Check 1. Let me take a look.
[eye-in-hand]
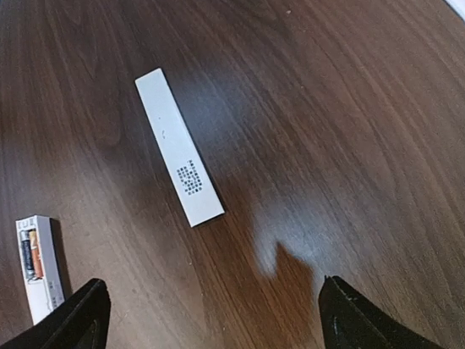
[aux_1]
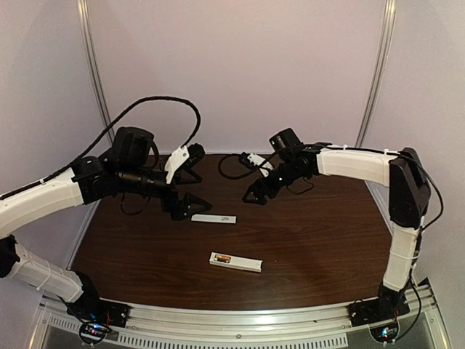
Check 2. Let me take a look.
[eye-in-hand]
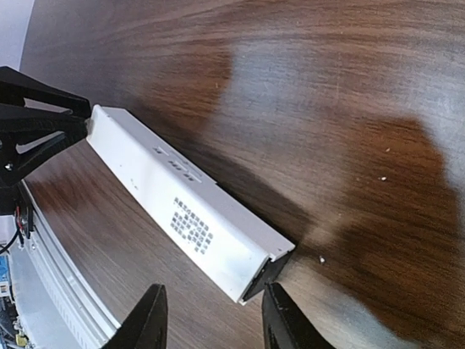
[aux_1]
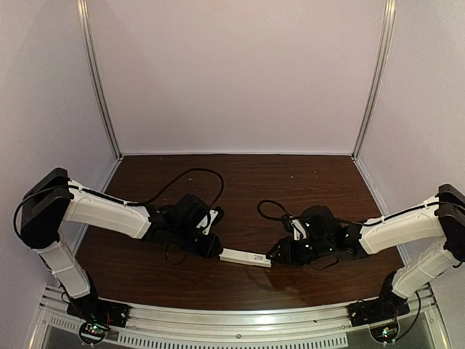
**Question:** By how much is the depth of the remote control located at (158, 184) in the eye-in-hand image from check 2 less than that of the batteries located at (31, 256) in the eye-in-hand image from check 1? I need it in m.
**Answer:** 0.075

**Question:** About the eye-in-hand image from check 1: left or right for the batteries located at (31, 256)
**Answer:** left

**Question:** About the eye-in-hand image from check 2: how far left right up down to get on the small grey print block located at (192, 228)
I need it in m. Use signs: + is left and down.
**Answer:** (0.010, -0.004)

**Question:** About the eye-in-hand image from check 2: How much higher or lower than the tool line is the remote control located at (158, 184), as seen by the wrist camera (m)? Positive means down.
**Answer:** -0.014

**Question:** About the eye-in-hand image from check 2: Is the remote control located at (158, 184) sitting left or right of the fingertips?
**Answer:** left

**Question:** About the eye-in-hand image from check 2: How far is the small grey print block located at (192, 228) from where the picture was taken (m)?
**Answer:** 0.122

